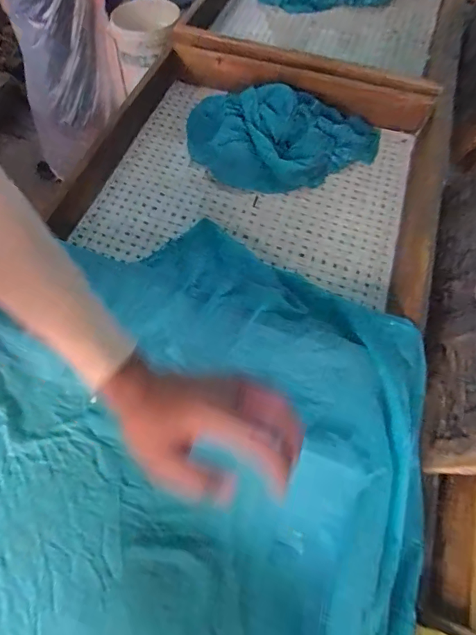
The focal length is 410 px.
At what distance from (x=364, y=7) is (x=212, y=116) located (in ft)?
1.860

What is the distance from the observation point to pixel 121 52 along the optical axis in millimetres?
1603

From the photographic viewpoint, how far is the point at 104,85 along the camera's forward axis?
3.647 feet

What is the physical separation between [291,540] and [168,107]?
724mm

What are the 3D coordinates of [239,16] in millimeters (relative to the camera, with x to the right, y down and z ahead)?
(2, -747, 933)

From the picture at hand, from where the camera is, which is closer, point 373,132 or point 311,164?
point 311,164

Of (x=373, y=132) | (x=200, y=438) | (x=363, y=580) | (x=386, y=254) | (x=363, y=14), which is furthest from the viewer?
(x=363, y=14)

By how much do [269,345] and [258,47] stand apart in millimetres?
585

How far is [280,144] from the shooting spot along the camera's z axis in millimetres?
662

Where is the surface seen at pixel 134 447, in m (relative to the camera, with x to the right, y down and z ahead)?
(-0.087, 0.103, 0.337)

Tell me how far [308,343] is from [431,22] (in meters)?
0.846

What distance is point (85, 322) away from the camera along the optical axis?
343 mm

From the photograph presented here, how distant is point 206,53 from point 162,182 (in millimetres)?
283

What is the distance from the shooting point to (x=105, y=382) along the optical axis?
34.4cm

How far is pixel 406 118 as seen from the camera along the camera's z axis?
73.9 centimetres

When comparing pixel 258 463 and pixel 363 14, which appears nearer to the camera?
pixel 258 463

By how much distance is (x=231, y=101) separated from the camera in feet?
2.302

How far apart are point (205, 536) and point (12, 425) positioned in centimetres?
25.6

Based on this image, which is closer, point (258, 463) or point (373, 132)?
point (258, 463)

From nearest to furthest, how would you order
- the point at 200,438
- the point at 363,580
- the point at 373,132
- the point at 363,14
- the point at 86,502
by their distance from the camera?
1. the point at 200,438
2. the point at 363,580
3. the point at 86,502
4. the point at 373,132
5. the point at 363,14

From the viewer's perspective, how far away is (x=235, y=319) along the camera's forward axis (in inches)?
19.97

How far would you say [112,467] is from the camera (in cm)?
47.8

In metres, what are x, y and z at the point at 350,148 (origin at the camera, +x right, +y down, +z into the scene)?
(0.182, -0.288, 0.690)
